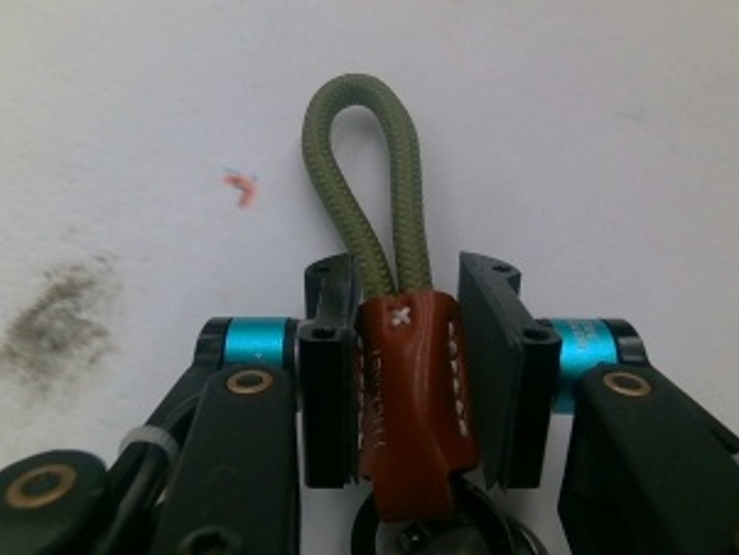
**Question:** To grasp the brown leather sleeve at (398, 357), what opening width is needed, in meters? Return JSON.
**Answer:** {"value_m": 0.017}

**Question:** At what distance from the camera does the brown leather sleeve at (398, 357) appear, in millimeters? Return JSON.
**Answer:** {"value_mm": 90}

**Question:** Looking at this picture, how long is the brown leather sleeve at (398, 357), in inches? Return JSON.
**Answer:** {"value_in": 1.5}

